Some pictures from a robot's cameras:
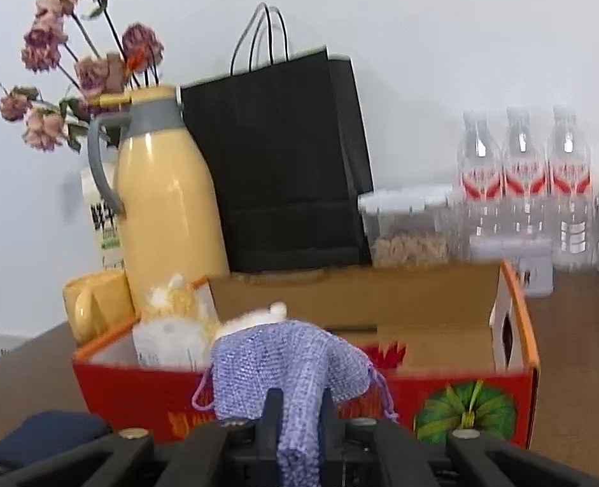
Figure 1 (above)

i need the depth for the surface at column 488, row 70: Roughly 0.610 meters.
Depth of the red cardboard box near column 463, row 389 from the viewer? Roughly 0.234 meters.
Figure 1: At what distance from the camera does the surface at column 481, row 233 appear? Roughly 0.596 meters.
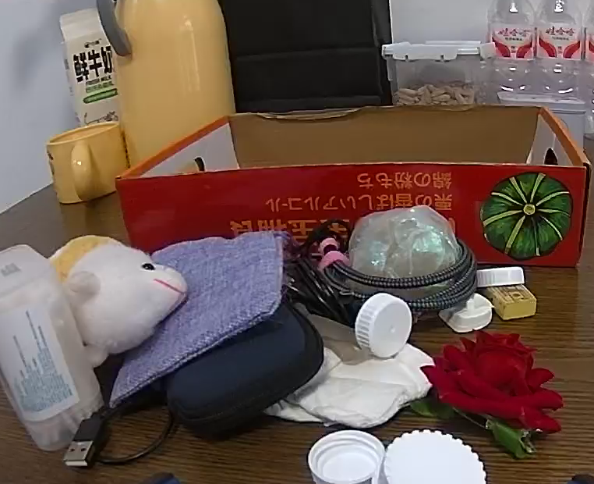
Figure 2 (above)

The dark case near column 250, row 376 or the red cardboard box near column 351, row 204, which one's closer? The dark case.
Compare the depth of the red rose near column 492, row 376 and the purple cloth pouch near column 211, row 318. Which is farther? The purple cloth pouch.
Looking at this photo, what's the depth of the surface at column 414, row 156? Roughly 0.584 meters.
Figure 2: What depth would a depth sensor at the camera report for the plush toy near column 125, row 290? Roughly 0.275 meters.
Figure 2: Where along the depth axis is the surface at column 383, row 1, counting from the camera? Roughly 0.710 meters.
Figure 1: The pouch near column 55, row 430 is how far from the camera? Roughly 0.219 meters.
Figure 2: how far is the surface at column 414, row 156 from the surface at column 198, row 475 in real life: Roughly 0.432 meters.
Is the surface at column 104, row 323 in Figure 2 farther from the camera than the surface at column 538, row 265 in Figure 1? No.
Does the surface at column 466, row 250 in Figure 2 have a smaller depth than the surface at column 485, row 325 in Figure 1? Yes.
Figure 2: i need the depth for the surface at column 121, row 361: Roughly 0.292 meters.
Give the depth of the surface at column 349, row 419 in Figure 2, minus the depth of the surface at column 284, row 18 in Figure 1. -0.469 meters.
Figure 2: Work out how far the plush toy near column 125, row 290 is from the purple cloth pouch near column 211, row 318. Roughly 0.047 meters.
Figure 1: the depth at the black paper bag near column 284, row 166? Roughly 0.643 meters.
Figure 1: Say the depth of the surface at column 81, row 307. Roughly 0.541 meters.
